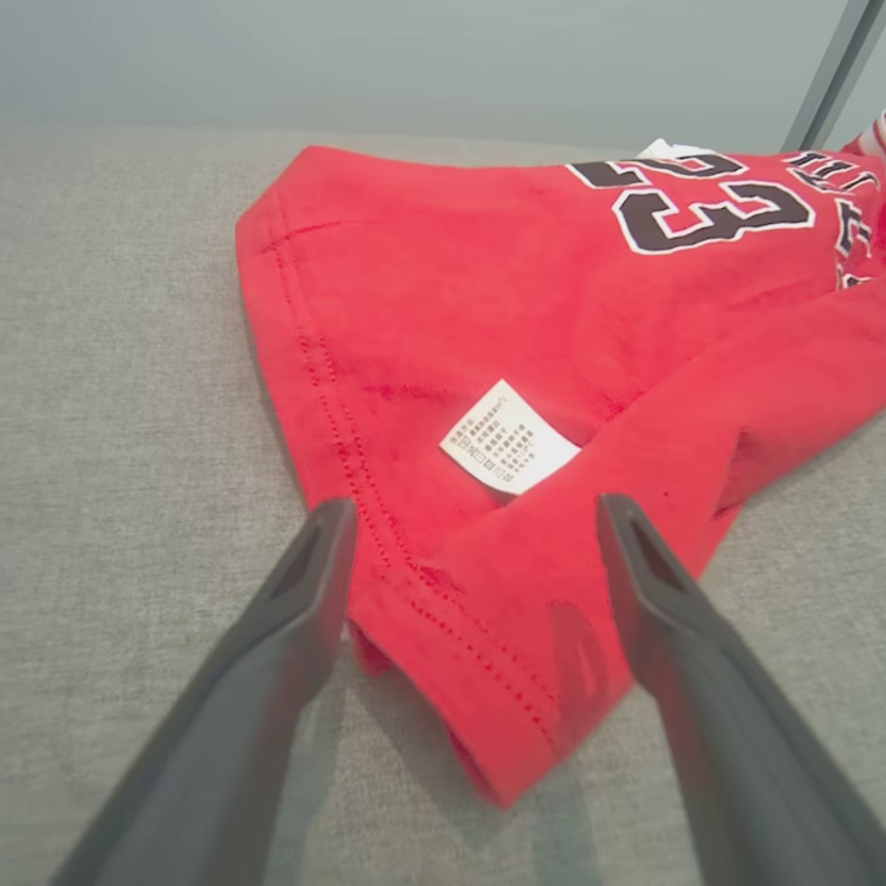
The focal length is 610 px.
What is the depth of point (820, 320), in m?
0.205
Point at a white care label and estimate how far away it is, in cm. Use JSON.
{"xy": [507, 436], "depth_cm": 16.5}
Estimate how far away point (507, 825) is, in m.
0.118
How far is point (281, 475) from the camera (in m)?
0.158
